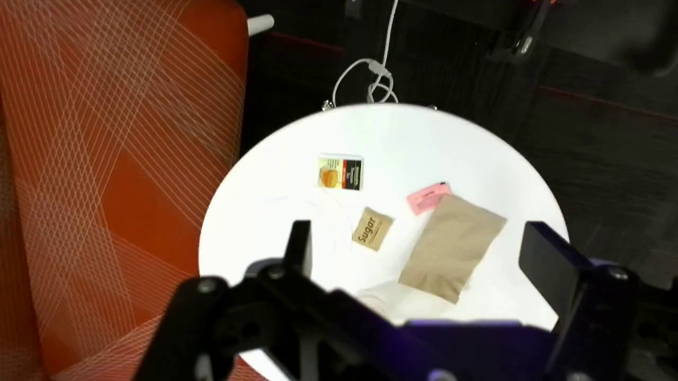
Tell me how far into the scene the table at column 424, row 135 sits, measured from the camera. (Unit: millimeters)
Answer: 545 mm.
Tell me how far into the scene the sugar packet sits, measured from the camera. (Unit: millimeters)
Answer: 604 mm.
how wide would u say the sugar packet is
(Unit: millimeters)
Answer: 47 mm.
